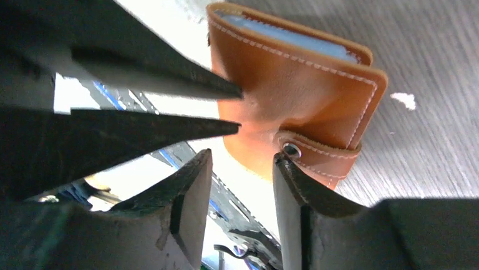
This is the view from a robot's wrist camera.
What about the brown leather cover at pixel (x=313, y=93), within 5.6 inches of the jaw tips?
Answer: Yep
